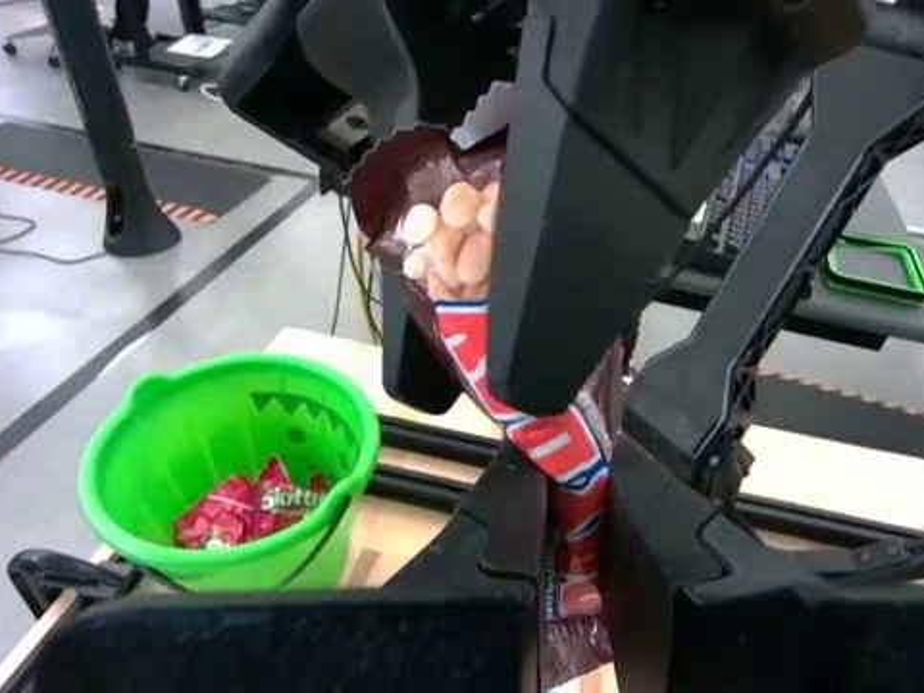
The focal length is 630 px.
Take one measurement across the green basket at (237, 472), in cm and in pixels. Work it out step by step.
Actual span ≈ 16.4 cm
Opposite edges: (77, 472), (372, 472)
Span in pixels = 372 − 77 = 295 px
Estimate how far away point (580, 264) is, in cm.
8.0
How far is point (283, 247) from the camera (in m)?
2.409
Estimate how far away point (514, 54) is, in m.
0.127
